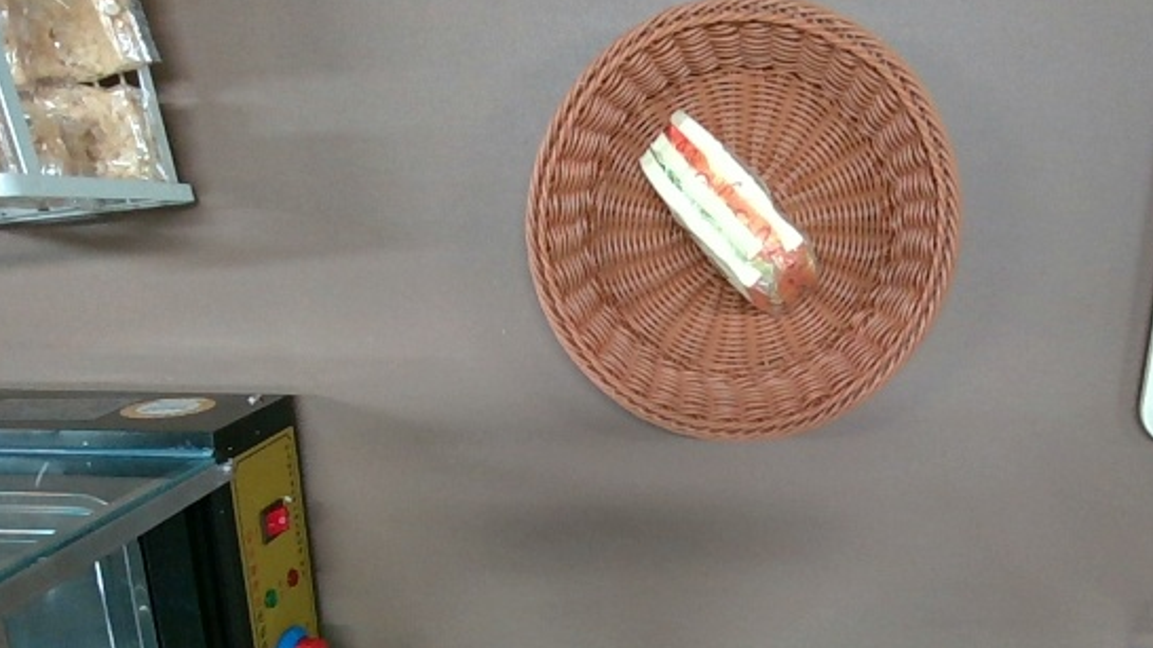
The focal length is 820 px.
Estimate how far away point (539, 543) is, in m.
0.68
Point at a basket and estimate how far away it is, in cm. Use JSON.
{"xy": [801, 91], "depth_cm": 56.8}
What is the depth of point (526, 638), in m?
0.71
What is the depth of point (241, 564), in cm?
56.7
